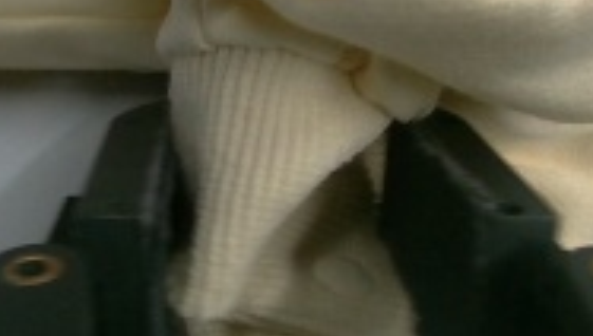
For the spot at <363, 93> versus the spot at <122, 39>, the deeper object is the spot at <122, 39>.
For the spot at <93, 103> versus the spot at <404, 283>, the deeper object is the spot at <93, 103>.
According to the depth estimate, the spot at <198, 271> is 3.1 in from the camera.
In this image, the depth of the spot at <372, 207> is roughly 3.7 in.
